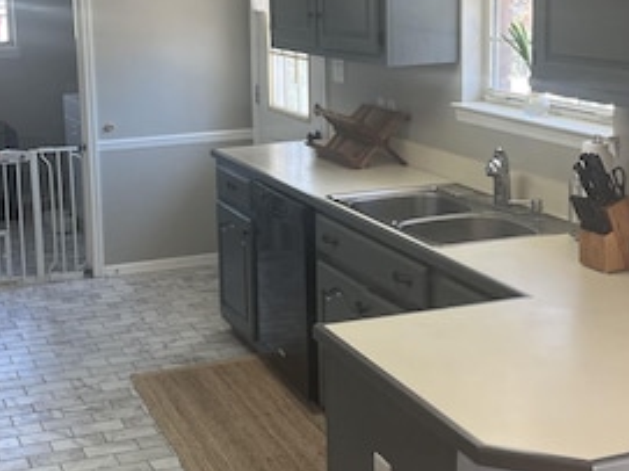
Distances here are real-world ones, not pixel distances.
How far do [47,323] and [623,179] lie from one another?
330 cm

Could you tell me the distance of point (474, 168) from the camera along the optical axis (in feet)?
14.1

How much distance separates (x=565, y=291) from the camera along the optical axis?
3.03 meters

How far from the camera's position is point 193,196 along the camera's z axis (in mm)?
6552

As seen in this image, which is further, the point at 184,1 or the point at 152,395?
the point at 184,1

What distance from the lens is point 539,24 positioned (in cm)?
323

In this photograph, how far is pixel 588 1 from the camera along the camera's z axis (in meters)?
3.03

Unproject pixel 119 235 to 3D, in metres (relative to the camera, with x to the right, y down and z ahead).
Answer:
(-1.17, 0.00, 6.42)

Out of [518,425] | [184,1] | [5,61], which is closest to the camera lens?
[518,425]

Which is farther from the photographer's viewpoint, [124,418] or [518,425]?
[124,418]

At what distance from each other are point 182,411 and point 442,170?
1461 millimetres

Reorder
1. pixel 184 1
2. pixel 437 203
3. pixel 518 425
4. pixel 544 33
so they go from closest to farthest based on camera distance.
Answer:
pixel 518 425 < pixel 544 33 < pixel 437 203 < pixel 184 1

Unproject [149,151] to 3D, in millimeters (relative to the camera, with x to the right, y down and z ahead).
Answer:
(-984, -497, 6376)

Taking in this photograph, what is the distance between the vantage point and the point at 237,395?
184 inches

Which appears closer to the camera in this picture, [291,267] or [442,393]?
[442,393]

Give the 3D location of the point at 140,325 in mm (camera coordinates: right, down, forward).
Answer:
(-902, 468, 5572)

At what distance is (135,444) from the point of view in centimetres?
421

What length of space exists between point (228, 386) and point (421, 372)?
96.0 inches

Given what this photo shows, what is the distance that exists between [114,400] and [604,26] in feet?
8.69

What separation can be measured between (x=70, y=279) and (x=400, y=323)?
3980 mm

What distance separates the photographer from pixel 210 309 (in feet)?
19.1

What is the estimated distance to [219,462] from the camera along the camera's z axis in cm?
405

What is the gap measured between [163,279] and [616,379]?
4.24 metres
